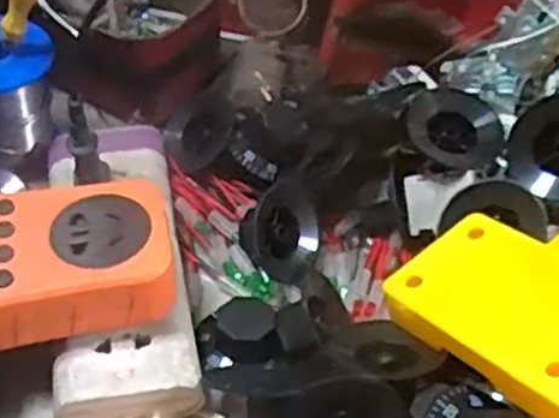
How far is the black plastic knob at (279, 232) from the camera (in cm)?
38.3
